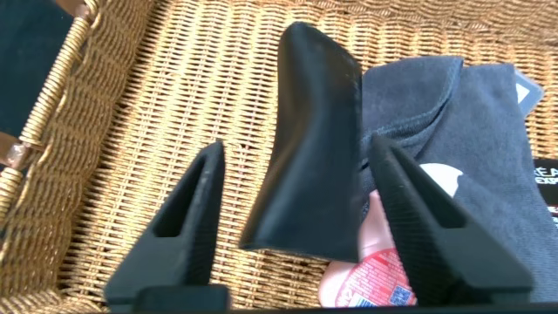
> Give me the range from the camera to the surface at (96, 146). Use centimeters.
approx. 22 cm
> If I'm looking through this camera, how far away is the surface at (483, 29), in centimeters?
approx. 25 cm
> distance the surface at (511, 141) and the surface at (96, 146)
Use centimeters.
approx. 30 cm
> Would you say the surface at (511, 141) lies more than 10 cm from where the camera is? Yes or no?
yes
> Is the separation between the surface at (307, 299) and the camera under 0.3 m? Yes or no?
yes
